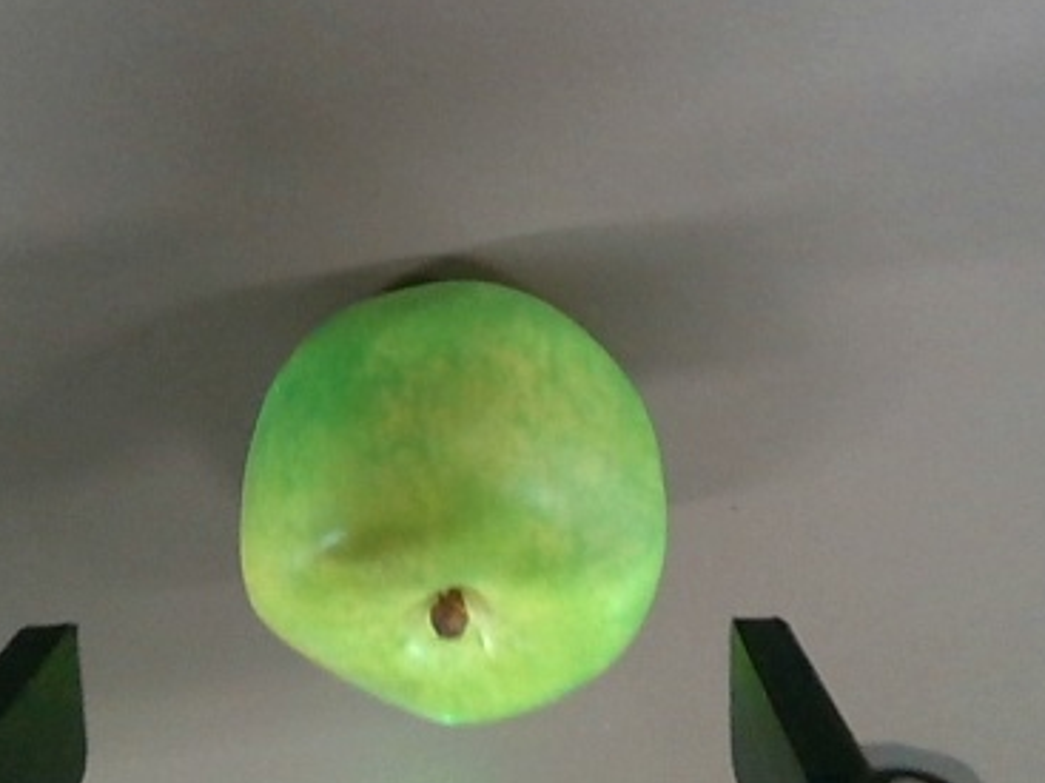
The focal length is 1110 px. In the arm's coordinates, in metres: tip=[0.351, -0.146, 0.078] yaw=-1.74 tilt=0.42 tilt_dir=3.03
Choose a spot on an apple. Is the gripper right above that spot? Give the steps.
Apple: pixel (454, 499)
Where the gripper would land: (408, 542)
Error right in the image ~ 0.008 m
Error up in the image ~ 0.006 m
Image right, in the arm's axes = (cos(yaw), sin(yaw)) = (cos(-1.74), sin(-1.74)) = (-0.168, -0.986)
Image up, in the arm's axes = (-sin(yaw), cos(yaw)) = (0.986, -0.168)
Move = error right * image right + error up * image up = 0.008 * (-0.168, -0.986) + 0.006 * (0.986, -0.168) = (0.005, -0.009) m
Goal = tip + move = (0.351, -0.146) + (0.005, -0.009) = (0.356, -0.155) m
Length of the move = sqrt(0.005**2 + (-0.009)**2) = 0.010 m
Lined up (within 0.02 m)? 0.010 < 0.02, so yes
